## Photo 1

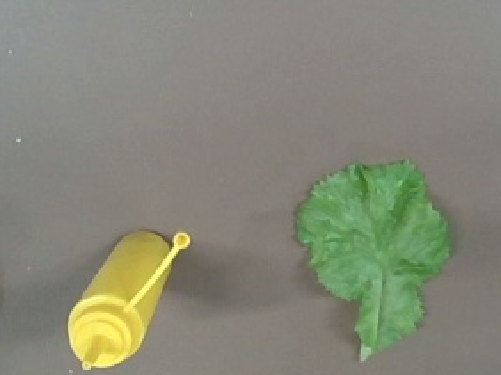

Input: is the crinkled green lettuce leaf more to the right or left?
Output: right
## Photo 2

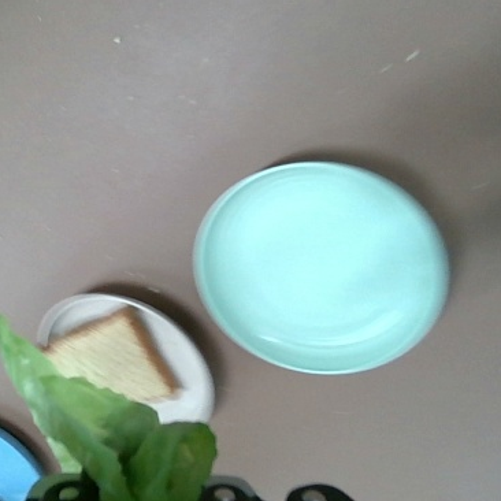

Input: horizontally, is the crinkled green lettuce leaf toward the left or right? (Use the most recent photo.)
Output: left
